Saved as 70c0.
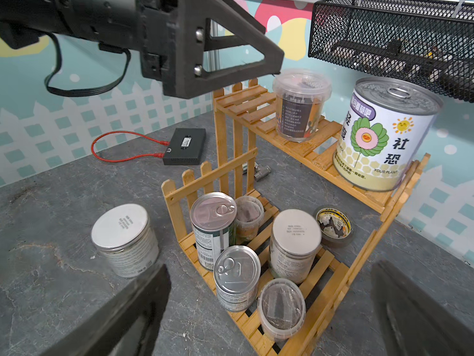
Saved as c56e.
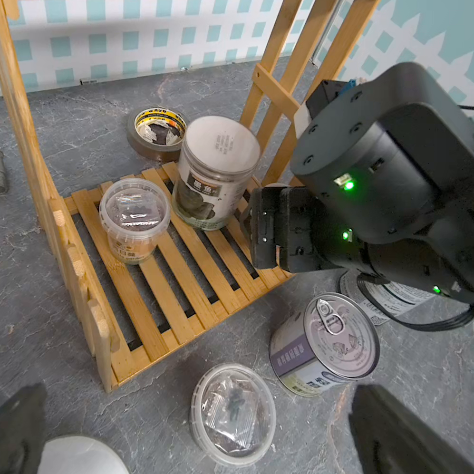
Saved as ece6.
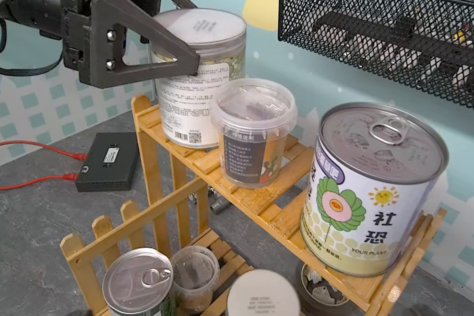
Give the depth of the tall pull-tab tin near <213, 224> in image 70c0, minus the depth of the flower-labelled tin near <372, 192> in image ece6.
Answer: 16.2 centimeters
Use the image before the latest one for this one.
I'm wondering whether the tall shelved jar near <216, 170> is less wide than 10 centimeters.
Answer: yes
